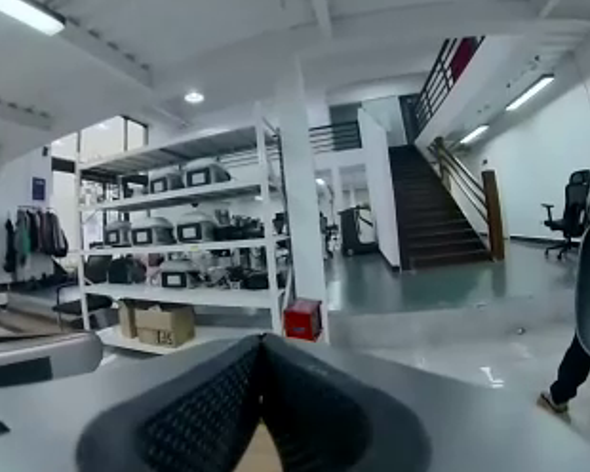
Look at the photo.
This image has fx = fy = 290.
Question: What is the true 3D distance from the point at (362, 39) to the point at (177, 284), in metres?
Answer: 2.60

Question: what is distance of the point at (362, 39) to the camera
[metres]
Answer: 2.09

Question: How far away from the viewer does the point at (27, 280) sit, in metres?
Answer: 3.87

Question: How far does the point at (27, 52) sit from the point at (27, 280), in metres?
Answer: 4.05

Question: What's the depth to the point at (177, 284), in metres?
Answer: 2.28

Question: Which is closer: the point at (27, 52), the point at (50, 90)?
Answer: point at (27, 52)

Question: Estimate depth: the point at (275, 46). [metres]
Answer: 2.24

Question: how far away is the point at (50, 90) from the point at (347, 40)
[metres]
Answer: 3.24

